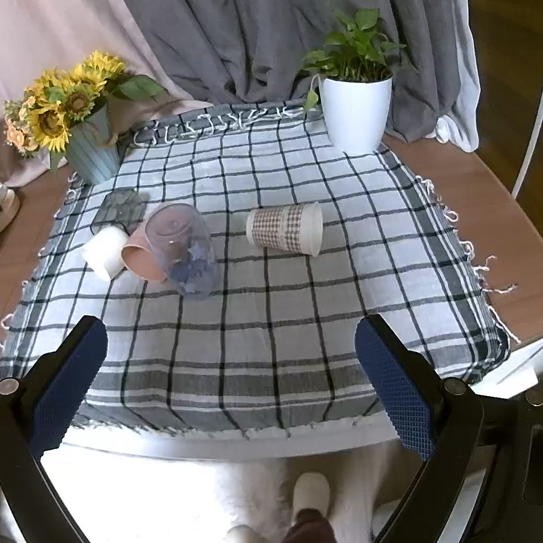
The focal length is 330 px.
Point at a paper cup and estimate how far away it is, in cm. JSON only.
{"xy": [285, 228], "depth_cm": 40.1}
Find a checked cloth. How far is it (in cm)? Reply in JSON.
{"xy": [262, 353], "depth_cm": 34.2}
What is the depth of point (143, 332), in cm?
39.1
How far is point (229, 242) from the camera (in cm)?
47.5
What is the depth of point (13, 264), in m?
0.55
